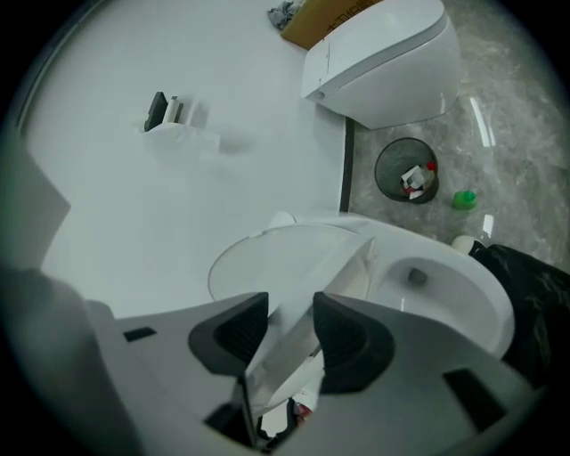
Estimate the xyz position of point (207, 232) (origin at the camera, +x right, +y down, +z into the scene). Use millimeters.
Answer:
(-359, 24, 544)

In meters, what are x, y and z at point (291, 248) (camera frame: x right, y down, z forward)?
(0.009, 0.056, 0.330)

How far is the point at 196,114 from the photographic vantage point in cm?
41.2

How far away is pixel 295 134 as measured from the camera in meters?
0.638

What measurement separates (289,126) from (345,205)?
0.596 metres

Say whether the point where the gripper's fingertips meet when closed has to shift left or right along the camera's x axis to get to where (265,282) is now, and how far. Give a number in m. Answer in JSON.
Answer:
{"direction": "left", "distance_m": 0.051}

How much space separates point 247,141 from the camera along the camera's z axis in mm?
543

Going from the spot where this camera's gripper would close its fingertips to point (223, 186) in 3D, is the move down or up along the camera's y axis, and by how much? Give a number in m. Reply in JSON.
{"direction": "up", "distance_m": 0.228}

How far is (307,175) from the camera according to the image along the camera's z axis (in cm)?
71.9

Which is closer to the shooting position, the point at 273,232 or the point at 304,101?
the point at 273,232

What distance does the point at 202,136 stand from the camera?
1.294 ft

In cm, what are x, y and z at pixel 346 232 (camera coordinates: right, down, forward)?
(15.9, 1.7, 34.4)

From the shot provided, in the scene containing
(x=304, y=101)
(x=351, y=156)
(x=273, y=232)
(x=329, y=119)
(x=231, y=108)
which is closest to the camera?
(x=273, y=232)

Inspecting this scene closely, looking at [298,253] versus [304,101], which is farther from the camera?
[304,101]

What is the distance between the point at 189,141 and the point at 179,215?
303 mm

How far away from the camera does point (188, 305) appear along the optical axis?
1.794 feet

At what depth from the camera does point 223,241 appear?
0.586 m

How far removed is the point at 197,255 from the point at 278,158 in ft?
1.982

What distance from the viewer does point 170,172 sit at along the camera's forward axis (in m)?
0.426

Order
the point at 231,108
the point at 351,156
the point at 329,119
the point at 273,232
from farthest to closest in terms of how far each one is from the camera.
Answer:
the point at 351,156 > the point at 329,119 > the point at 231,108 > the point at 273,232

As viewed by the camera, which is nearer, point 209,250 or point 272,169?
point 209,250

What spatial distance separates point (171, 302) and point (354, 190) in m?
1.271

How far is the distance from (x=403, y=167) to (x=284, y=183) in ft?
2.116

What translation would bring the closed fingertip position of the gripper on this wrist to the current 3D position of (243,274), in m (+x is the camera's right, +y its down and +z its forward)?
(-0.105, 0.069, 0.213)

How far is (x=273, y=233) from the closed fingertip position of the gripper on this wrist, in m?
0.212

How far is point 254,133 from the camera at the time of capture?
21.59 inches

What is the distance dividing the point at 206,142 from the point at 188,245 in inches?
17.27
